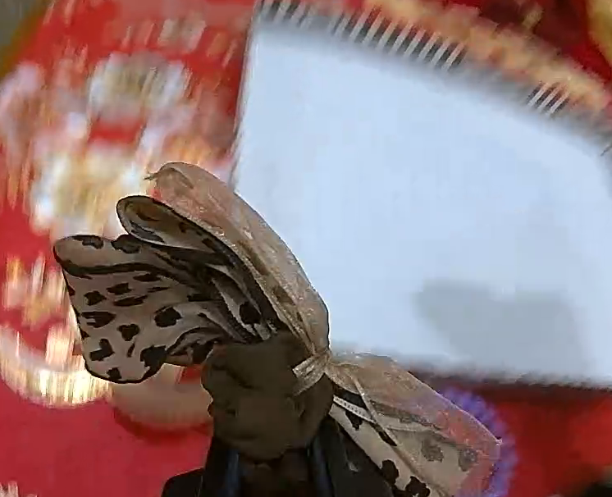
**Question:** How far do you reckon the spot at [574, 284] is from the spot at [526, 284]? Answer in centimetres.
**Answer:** Close to 5 cm.

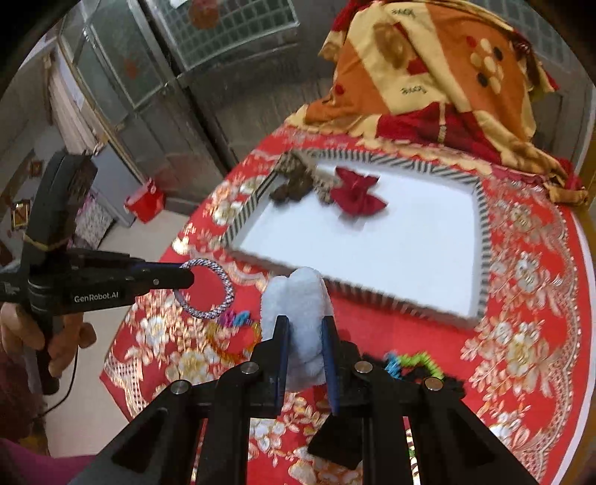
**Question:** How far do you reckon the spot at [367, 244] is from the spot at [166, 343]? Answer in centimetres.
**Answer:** Close to 31 cm.

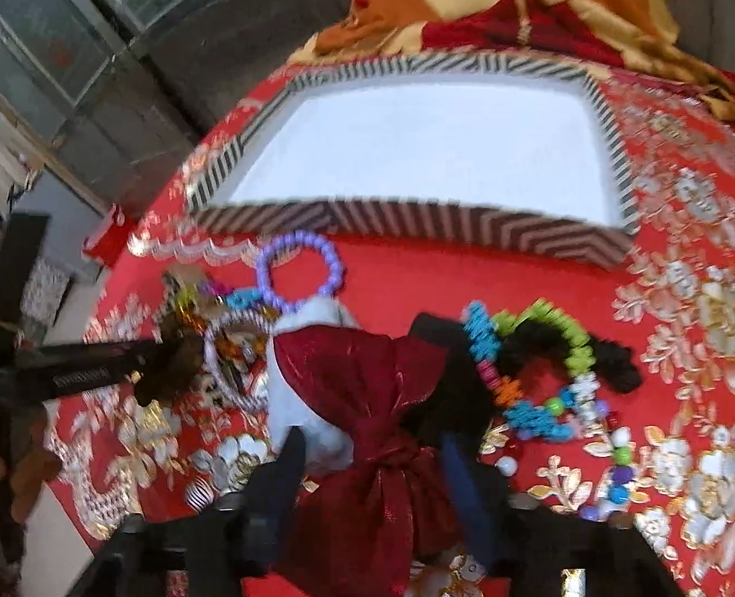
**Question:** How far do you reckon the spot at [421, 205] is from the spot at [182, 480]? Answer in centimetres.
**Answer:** Close to 23 cm.

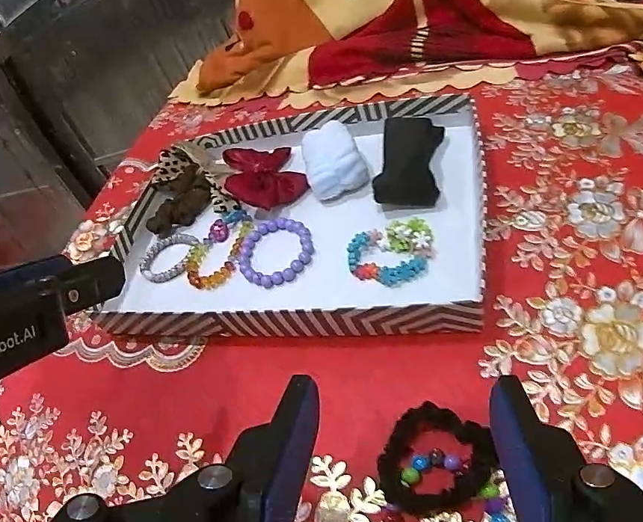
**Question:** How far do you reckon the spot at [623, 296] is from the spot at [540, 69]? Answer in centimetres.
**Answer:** Close to 31 cm.

